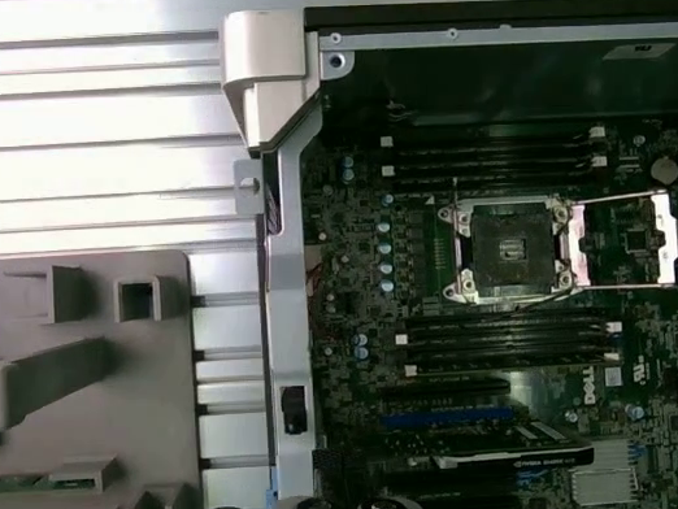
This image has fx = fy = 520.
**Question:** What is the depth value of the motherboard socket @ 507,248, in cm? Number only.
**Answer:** 37

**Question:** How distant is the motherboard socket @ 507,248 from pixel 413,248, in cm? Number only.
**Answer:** 7

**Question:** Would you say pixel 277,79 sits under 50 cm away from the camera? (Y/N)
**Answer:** Y

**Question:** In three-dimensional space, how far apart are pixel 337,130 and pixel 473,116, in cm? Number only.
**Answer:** 9

